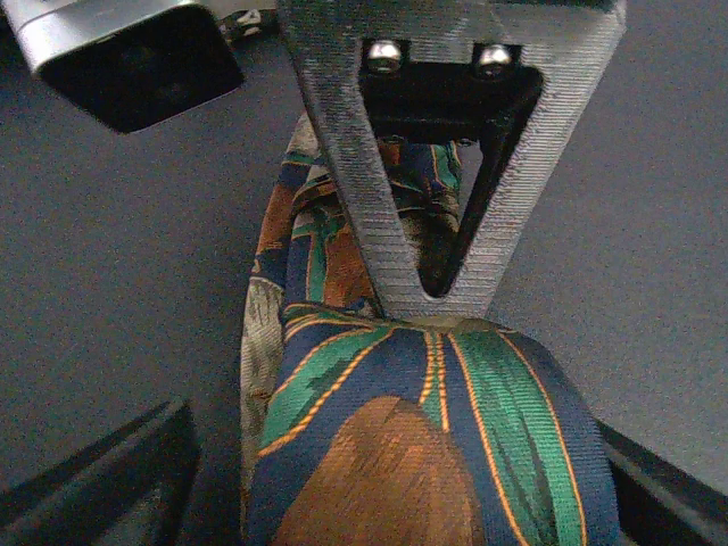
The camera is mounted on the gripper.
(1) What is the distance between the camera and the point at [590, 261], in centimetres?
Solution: 13.8 cm
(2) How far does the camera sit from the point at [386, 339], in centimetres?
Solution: 7.4 cm
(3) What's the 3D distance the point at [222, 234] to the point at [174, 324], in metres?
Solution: 0.036 m
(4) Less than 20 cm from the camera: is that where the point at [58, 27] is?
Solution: yes
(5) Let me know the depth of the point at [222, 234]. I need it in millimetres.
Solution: 150 mm
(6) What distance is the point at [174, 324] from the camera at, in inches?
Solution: 5.1 in
